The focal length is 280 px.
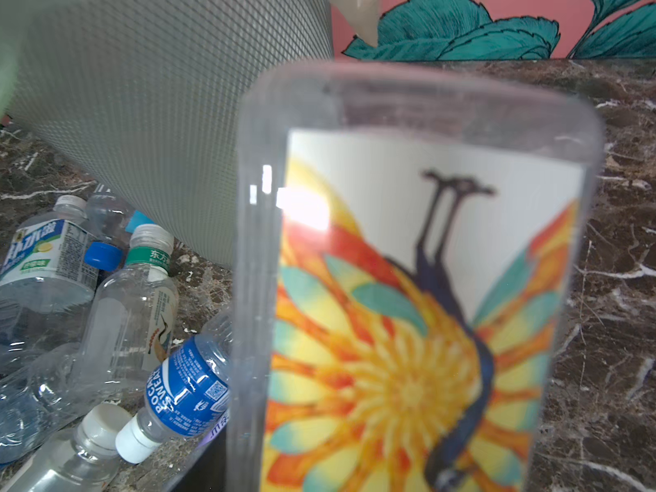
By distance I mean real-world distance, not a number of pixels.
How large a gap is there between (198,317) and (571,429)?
1.163ft

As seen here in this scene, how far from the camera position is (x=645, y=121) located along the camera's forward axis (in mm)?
325

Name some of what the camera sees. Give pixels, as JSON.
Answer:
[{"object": "flower label", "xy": [410, 298]}]

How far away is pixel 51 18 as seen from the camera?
10.3 cm

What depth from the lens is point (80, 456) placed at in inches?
8.55

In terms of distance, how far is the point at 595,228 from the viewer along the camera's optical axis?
0.904 ft

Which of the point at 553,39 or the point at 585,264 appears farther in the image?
the point at 553,39

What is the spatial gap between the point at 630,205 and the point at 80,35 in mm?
451

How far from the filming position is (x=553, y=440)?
204 millimetres

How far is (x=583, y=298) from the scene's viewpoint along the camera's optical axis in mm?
247

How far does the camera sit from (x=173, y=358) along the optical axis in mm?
226

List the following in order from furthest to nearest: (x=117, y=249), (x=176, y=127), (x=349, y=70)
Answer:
(x=117, y=249) → (x=176, y=127) → (x=349, y=70)

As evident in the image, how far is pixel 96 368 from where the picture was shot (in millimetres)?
234

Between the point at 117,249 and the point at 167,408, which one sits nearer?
the point at 167,408

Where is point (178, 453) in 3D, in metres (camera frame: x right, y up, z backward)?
(-0.133, -0.173, -0.246)

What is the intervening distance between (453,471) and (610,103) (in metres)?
0.502

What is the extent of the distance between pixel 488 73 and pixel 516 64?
0.046 metres

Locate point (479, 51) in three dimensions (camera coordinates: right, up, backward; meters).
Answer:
(0.251, 0.300, -0.453)
